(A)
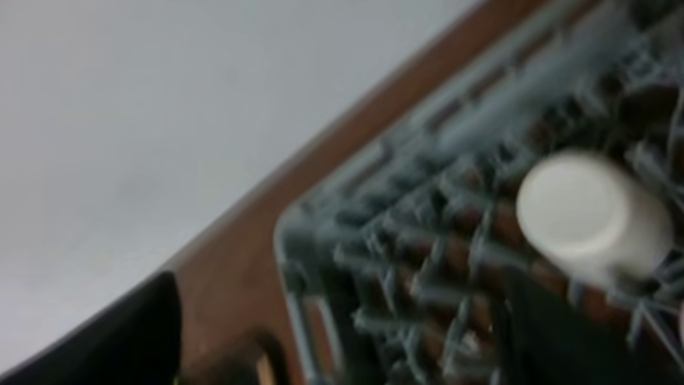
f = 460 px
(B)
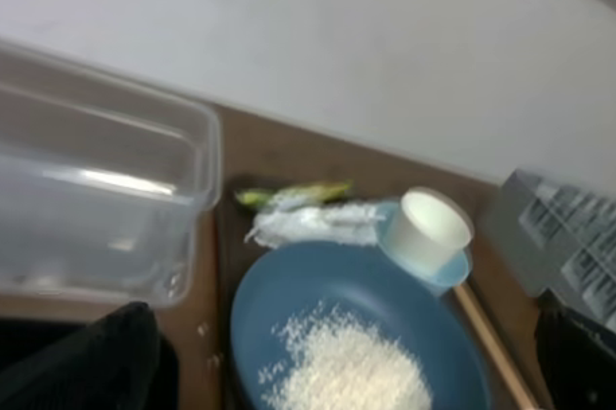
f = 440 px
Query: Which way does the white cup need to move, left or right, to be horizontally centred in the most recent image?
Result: left
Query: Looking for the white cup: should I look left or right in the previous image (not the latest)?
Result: right
